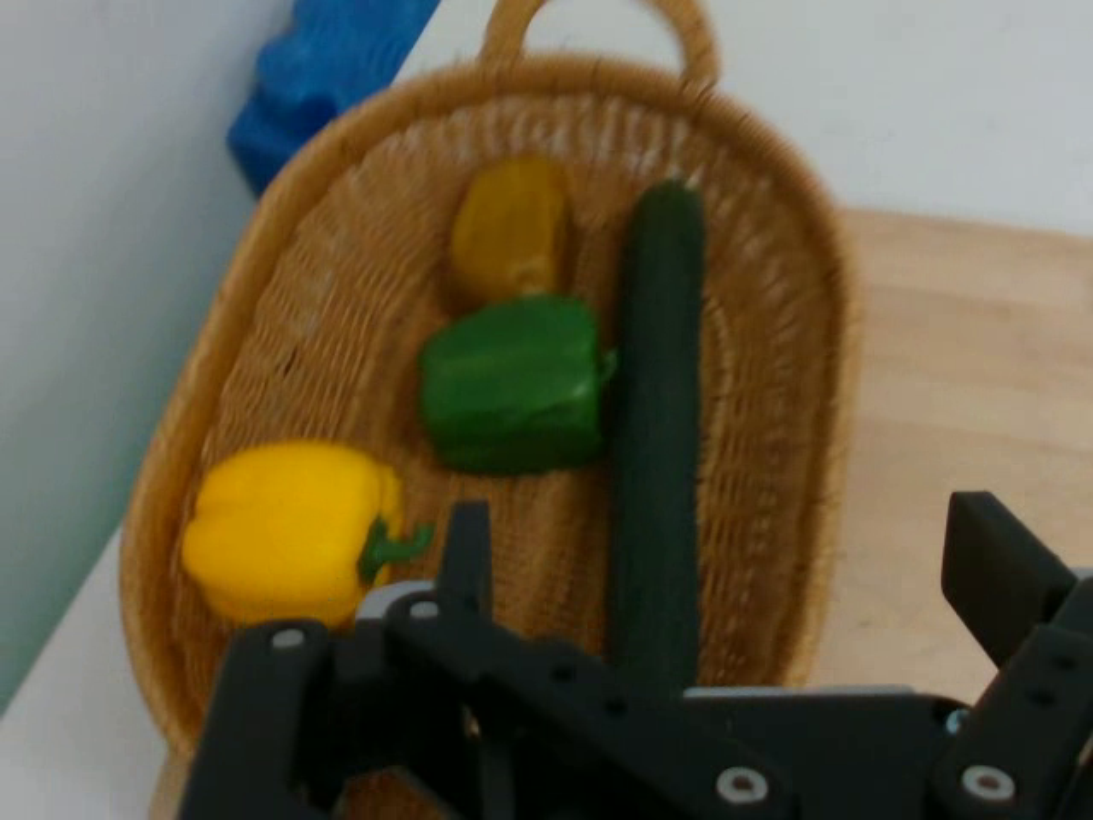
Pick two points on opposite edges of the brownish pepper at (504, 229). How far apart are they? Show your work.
True size ≈ 5.7 cm
Endpoints: (451, 233), (572, 224)
Size in the image = √((572 − 451)² + (233 − 224)²) = 121 px
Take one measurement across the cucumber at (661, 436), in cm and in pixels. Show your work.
True size ≈ 3.5 cm
Endpoints: (611, 436), (698, 437)
Size in the image = √((698 − 611)² + (437 − 436)²) = 87 px
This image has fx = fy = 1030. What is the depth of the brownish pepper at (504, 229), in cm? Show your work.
Depth = focal length × true size / size in the image = 1030 × 5.7 / 121 = 48.5 cm
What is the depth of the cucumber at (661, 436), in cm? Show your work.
Depth = focal length × true size / size in the image = 1030 × 3.5 / 87 = 41.4 cm
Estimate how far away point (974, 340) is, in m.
0.49
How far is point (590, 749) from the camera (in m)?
0.10
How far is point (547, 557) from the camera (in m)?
0.45
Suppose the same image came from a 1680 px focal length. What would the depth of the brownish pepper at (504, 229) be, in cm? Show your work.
Depth = focal length × true size / size in the image = 1680 × 5.7 / 121 = 79.1 cm
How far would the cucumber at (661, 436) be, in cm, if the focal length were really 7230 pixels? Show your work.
Depth = focal length × true size / size in the image = 7230 × 3.5 / 87 = 290.9 cm
